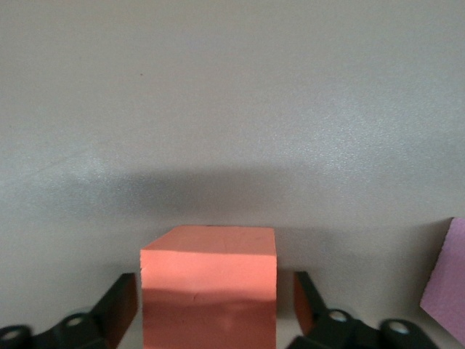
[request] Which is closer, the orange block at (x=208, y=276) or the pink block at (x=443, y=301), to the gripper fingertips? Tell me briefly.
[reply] The orange block is closer.
